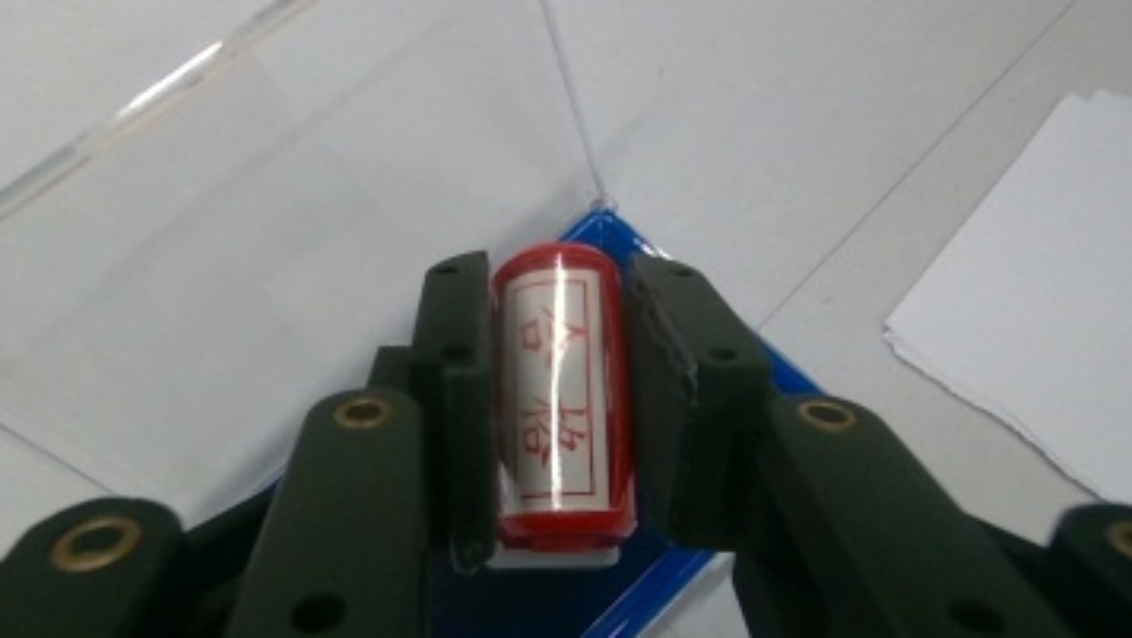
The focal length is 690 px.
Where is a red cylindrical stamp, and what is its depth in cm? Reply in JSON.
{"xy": [569, 512], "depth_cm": 9.9}
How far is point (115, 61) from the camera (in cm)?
24.1
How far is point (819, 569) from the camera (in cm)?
6.5
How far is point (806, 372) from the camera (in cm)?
18.0
